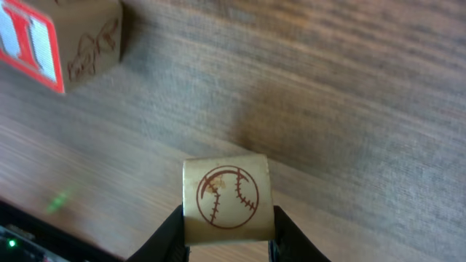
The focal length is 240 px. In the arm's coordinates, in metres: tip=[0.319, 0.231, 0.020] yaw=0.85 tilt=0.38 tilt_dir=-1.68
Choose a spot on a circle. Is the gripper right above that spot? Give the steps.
Circle: pixel (226, 170)
Going straight down, the gripper lands at: (250, 163)
Gap right in the picture ≈ -0.003 m
Gap up in the picture ≈ 0.023 m (measured parallel to the ground, though from here the point appears below the landing spot)
Picture right, in the arm's axes = (cos(yaw), sin(yaw)) = (cos(0.85), sin(0.85)) = (0.660, 0.751)
Picture up, in the arm's axes = (-sin(yaw), cos(yaw)) = (-0.751, 0.660)
Move = gap right × picture right + gap up × picture up = -0.003 × (0.660, 0.751) + 0.023 × (-0.751, 0.660) = (-0.019, 0.013) m
New position = tip + move = (0.319, 0.231) + (-0.019, 0.013) = (0.300, 0.244) m
Length of the move = √((-0.019)² + 0.013²) = 0.023 m
Lined up (within 0.02 m)? 0.023 ≥ 0.02, so no
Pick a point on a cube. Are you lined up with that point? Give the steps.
Cube: pixel (227, 190)
Going straight down, the gripper lands at: (250, 163)
Gap right in the picture ≈ -0.001 m
Gap up in the picture ≈ 0.018 m (measured parallel to the ground, though from here the point appears below the landing spot)
Picture right, in the arm's axes = (cos(yaw), sin(yaw)) = (cos(0.85), sin(0.85)) = (0.660, 0.751)
Picture up, in the arm's axes = (-sin(yaw), cos(yaw)) = (-0.751, 0.660)
Move = gap right × picture right + gap up × picture up = -0.001 × (0.660, 0.751) + 0.018 × (-0.751, 0.660) = (-0.014, 0.011) m
New position = tip + move = (0.319, 0.231) + (-0.014, 0.011) = (0.305, 0.242) m
Length of the move = √((-0.014)² + 0.011²) = 0.018 m
Lined up (within 0.02 m)? 0.018 < 0.02, so yes
